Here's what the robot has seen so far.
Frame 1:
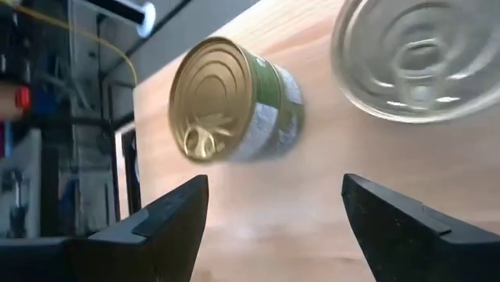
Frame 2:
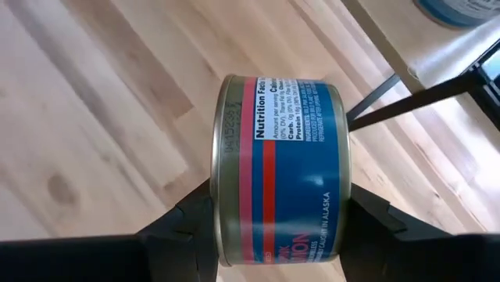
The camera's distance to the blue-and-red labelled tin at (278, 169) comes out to 80mm.
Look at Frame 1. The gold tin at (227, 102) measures 101mm across.
